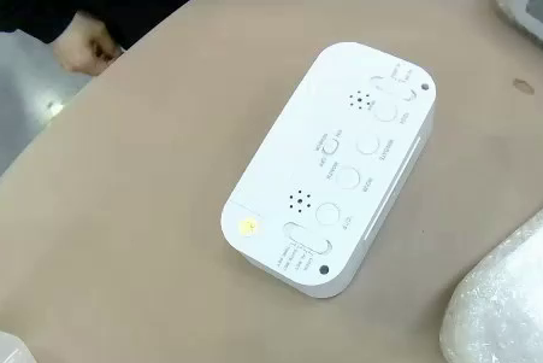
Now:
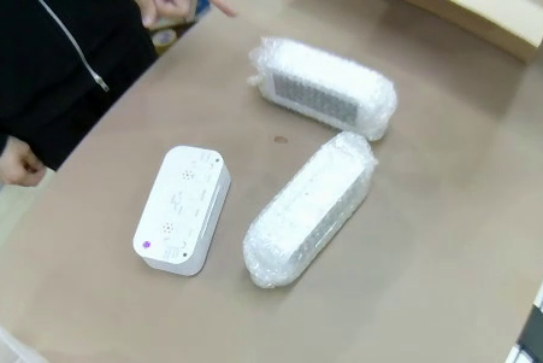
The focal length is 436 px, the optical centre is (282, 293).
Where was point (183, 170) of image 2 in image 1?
[352, 89]
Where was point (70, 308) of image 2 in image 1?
[95, 291]
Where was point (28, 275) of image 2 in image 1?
[43, 216]
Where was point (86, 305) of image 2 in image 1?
[120, 295]
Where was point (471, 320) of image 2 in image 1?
out of view
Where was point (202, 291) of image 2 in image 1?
[336, 331]
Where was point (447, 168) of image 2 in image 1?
out of view
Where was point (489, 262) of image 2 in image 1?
out of view
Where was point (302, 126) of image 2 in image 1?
out of view
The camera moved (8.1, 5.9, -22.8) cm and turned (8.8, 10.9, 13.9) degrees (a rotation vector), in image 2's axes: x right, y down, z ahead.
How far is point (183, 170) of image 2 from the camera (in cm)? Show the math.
In image 1: (352, 89)
Lens distortion: too large to triangulate
Estimated depth ≈ 45.4 cm
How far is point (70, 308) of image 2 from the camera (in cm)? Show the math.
In image 1: (95, 291)
Lens distortion: too large to triangulate
Estimated depth ≈ 47.6 cm
